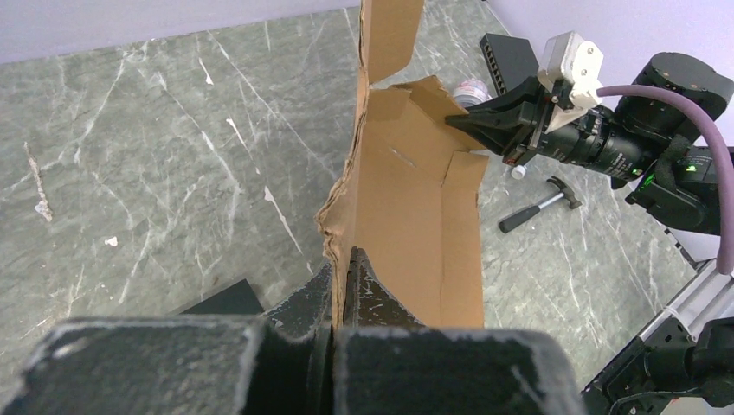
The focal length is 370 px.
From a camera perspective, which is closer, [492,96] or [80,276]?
[80,276]

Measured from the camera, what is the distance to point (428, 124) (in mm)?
476

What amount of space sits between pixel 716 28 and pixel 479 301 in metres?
0.551

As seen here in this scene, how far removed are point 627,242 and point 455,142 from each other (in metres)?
0.383

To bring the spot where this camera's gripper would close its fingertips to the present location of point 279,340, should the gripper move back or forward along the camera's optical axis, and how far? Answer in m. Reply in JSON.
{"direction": "back", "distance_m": 0.109}

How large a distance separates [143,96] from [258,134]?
0.506 feet

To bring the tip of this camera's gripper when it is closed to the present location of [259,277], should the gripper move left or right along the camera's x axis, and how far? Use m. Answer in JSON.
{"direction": "left", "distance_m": 0.119}

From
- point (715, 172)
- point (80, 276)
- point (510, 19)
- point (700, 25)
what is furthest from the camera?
point (510, 19)

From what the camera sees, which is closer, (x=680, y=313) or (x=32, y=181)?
(x=32, y=181)

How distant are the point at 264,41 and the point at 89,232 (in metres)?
0.367

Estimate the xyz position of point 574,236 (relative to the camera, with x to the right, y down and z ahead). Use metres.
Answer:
(0.335, 0.043, 0.598)

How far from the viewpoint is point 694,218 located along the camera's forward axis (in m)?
0.335

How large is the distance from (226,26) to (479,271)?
20.57 inches

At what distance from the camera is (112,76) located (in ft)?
1.590

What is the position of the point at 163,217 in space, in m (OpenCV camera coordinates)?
(-0.236, 0.009, 0.432)

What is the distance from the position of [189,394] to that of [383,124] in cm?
46.7

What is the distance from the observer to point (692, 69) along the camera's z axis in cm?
31.4

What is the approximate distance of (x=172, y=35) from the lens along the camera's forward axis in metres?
0.536

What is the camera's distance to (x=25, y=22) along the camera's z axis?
432mm

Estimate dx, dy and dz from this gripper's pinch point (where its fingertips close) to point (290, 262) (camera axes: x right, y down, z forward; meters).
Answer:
(-0.086, 0.046, 0.304)

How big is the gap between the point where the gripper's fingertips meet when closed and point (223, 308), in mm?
291

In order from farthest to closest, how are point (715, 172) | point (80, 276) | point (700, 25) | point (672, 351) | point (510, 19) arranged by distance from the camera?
point (510, 19), point (700, 25), point (672, 351), point (80, 276), point (715, 172)

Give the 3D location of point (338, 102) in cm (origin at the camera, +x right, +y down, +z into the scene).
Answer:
(-4.3, -16.5, 57.2)

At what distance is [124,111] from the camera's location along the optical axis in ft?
1.543

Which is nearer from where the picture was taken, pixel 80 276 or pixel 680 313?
pixel 80 276

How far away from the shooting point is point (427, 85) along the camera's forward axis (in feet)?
1.408

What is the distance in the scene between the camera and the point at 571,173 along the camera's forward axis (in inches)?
25.82
